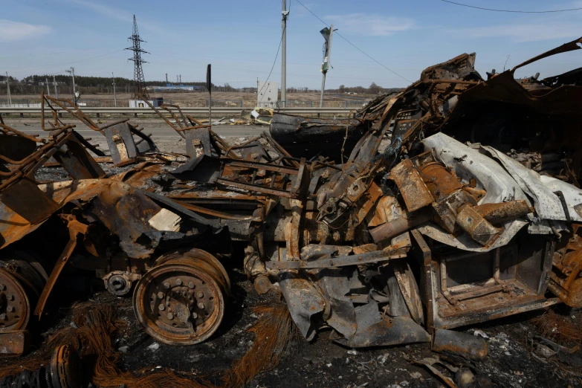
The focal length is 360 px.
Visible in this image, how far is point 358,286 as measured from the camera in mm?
3520

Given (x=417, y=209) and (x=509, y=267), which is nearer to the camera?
(x=417, y=209)

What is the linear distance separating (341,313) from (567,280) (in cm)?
215

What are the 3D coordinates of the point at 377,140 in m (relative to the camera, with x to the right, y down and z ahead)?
(0.94, -0.58, 3.95)

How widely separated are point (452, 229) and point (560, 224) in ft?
3.42

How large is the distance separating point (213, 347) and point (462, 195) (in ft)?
8.32

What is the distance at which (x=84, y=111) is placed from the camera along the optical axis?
17.9 metres

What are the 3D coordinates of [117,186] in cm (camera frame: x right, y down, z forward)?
(-164, -7, 345)

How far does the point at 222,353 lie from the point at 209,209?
56.6 inches

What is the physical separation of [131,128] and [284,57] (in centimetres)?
1357

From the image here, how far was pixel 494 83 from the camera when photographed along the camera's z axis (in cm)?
362

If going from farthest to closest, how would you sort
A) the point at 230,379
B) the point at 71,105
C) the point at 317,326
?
the point at 71,105 → the point at 317,326 → the point at 230,379

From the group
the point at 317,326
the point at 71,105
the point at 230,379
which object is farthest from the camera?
the point at 71,105

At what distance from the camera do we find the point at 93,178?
418cm

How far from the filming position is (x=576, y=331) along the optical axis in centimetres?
340

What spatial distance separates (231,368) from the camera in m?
3.00

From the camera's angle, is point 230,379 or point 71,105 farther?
point 71,105

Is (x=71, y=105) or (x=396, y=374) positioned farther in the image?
(x=71, y=105)

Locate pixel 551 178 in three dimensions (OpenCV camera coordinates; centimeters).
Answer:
(253, -15, 354)

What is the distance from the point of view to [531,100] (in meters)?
3.77

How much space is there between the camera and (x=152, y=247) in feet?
11.0

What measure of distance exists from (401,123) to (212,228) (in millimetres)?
2474

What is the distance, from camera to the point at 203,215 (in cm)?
379
